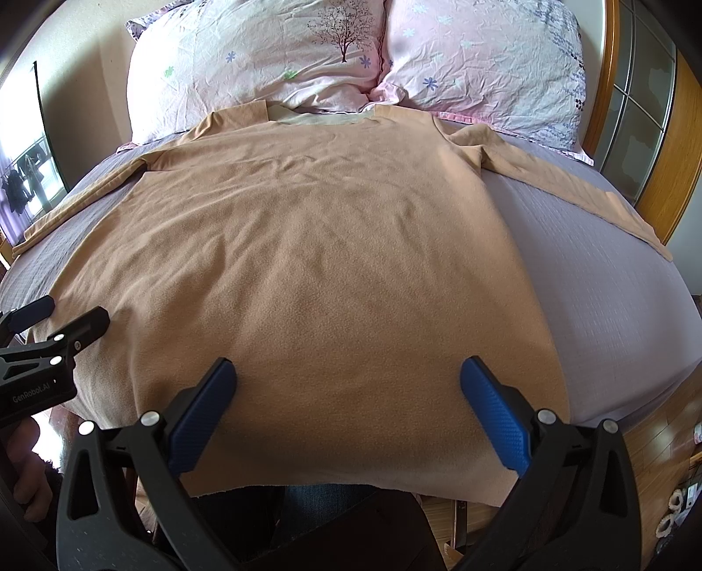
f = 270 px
Operator: How far is the spot at pixel 312,165 from me, looking through this camera? In cm, please. Round it.
Robot: ~24 cm.
Operator: Could you work out the distance between the spot at pixel 390,482 and the spot at pixel 184,440? In cm, please. Round it.
Robot: ~9 cm.
Operator: Depth to the spot at pixel 339,443, please. In cm, please. Round it.
Robot: ~10 cm.
Operator: Looking at this photo, is the spot at pixel 430,199 or the spot at pixel 401,370 farther from where the picture was taken?
Robot: The spot at pixel 430,199.
Operator: Do you think the spot at pixel 424,250 or the spot at pixel 390,482 is closer to the camera?
Robot: The spot at pixel 390,482.
Operator: How far is it from the spot at pixel 430,199 over to the spot at pixel 339,443? In cm, please. Round it.
Robot: ~19 cm.
Operator: If I'm looking through this camera, how far away is the spot at pixel 184,440? In cm, please. Round it.
Robot: ~6 cm.
Operator: How far would I have to move to get from the spot at pixel 424,250 to the spot at pixel 312,165 in a straight line? In cm, please. Round it.
Robot: ~15 cm.
